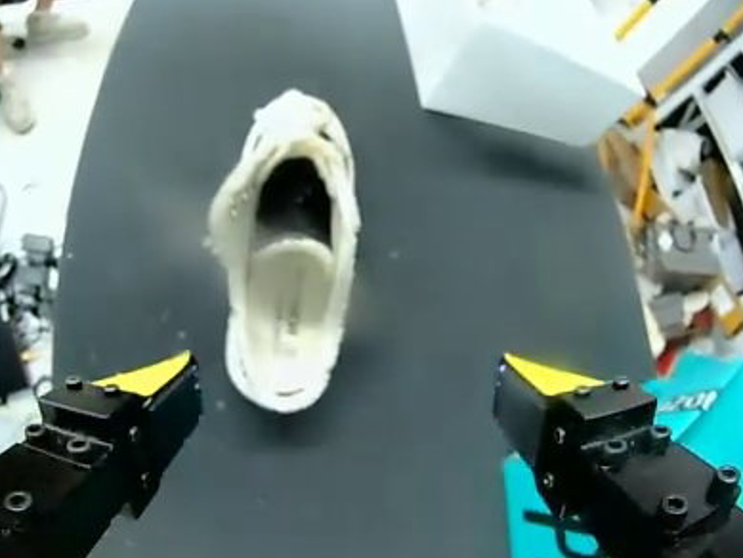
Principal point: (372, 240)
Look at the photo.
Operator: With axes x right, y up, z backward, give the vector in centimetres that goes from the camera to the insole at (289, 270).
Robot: (-4.3, -3.3, -27.5)
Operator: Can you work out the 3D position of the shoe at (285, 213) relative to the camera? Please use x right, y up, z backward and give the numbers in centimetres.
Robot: (-4.6, 0.7, -27.9)
